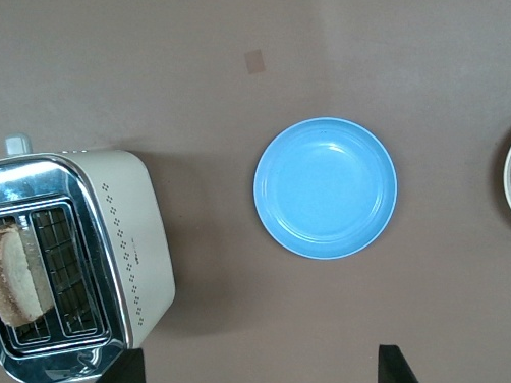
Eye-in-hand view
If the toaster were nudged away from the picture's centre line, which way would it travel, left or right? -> left
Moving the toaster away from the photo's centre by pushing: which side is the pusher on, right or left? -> right
